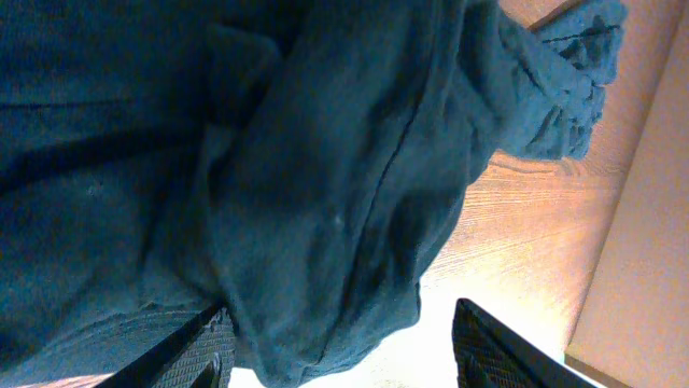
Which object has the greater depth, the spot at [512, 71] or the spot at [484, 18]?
the spot at [512, 71]
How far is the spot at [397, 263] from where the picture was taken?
4.7 inches
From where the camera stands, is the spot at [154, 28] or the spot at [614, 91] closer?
the spot at [154, 28]
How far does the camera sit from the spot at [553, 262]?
18.2 inches
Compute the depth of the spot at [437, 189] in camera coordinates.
4.9 inches
